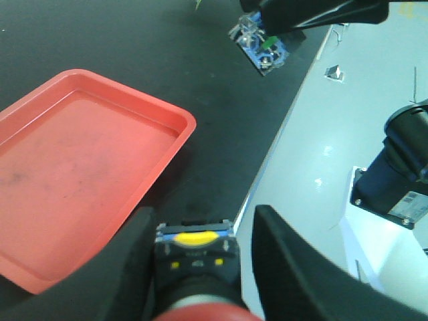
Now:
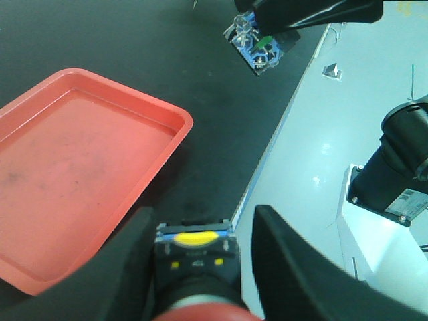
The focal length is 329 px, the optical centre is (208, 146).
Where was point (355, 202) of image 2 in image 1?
[358, 204]
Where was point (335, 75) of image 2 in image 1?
[337, 77]
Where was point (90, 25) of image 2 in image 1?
[94, 26]
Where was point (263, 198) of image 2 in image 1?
[265, 199]
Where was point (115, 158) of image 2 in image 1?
[118, 159]
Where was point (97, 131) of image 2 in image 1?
[100, 132]
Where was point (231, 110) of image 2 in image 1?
[233, 111]
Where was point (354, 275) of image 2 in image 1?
[356, 277]
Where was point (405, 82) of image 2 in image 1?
[408, 84]
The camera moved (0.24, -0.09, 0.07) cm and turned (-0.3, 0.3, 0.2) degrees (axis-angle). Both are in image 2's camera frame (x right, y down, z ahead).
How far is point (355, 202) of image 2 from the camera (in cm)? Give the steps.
In image 1: (358, 204)
Lens distortion: small
With the camera's turn undone = (358, 204) rotated by (0.3, -0.3, -0.2) degrees = (356, 202)
Shift in x = 356 - 355 = 1 px, too small to triangulate
Depth ≈ 49.0 cm
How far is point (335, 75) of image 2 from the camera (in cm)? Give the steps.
In image 1: (337, 77)
Lens distortion: small
With the camera's turn undone = (337, 77) rotated by (0.3, -0.3, -0.2) degrees = (335, 75)
Shift in x = 335 - 335 = 0 px, too small to triangulate
Depth ≈ 218.5 cm
